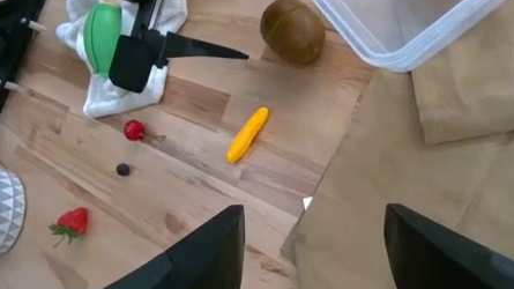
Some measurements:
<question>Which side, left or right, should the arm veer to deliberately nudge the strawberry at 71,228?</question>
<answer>left</answer>
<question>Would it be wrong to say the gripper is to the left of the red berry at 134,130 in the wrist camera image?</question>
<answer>yes</answer>
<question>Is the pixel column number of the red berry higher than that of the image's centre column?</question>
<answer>no</answer>
